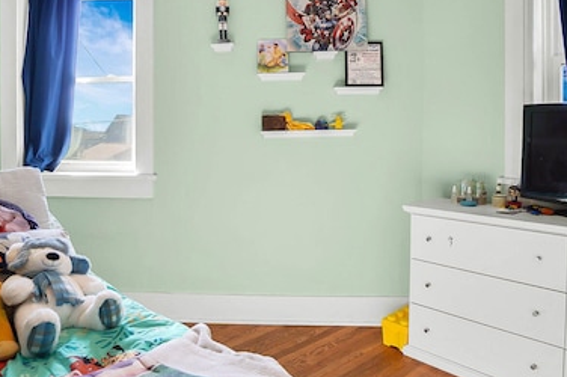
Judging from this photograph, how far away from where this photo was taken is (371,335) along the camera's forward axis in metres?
2.93

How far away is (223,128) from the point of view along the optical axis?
3.05m

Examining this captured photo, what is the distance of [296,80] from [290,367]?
167 centimetres

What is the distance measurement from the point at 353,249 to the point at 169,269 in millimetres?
1199

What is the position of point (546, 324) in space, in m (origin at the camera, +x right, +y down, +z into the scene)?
(1.15, 0.59, 2.15)

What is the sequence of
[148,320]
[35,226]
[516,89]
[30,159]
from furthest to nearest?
[30,159] > [516,89] > [35,226] > [148,320]

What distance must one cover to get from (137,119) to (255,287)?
4.31 feet

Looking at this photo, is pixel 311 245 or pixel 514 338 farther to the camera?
pixel 311 245

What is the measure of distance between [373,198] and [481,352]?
1.07 metres

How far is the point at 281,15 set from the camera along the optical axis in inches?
117

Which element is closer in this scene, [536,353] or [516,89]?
[536,353]

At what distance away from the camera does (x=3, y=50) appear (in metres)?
3.08

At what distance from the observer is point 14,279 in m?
1.41

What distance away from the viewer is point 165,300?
10.3ft

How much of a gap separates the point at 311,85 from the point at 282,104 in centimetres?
22

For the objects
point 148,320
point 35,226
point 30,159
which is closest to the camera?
point 148,320

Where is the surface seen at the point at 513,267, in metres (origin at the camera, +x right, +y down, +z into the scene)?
(1.05, 0.36, 2.24)

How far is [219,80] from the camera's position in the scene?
3.02 m

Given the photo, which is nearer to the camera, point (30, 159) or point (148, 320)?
point (148, 320)

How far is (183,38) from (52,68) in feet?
2.96

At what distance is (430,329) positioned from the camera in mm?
2546

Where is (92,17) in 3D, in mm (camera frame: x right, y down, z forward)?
(-1309, -1173, 3220)

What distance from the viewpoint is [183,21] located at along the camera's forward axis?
9.89 feet
